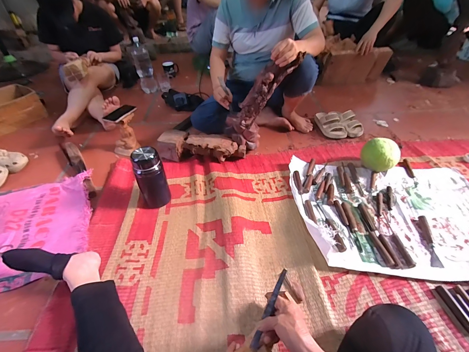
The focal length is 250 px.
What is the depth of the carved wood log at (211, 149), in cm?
109.4
